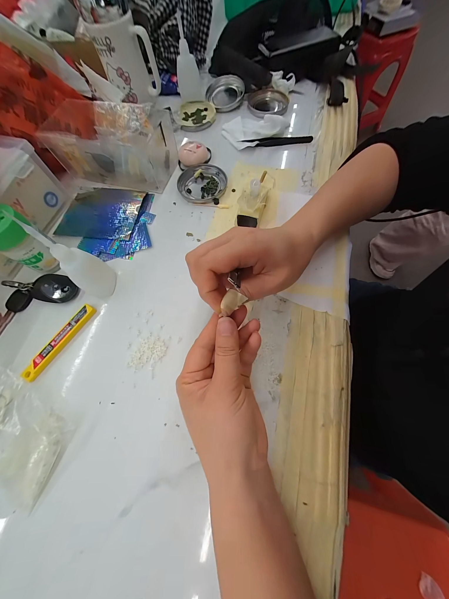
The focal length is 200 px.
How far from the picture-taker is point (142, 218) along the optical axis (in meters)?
0.311

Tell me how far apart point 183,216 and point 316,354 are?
0.873 feet

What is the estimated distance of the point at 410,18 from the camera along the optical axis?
110.4 cm

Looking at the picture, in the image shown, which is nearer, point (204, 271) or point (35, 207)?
point (204, 271)

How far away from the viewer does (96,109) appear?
0.313 m

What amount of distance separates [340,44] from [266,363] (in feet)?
2.182

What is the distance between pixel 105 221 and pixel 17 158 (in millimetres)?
112

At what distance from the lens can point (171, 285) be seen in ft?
0.880

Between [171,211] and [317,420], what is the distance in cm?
33.3

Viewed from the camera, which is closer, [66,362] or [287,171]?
[66,362]

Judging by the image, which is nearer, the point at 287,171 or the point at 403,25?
the point at 287,171

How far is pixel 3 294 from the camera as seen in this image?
0.905 ft

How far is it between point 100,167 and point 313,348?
40.6 centimetres

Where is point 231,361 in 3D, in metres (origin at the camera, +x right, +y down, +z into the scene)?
(0.006, 0.049, 0.158)

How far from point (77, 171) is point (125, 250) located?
0.609ft

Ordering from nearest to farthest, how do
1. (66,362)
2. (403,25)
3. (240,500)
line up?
1. (240,500)
2. (66,362)
3. (403,25)

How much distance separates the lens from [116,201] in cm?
33.1

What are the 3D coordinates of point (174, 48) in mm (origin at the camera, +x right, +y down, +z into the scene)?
(-102, -508, 407)

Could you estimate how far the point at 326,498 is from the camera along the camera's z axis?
0.178m

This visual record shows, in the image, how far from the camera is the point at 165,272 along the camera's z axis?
0.912 ft

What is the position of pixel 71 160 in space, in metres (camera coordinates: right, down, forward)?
(-0.242, -0.220, 0.319)

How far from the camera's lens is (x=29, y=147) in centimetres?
26.2

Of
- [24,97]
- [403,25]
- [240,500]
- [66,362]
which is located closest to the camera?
[240,500]
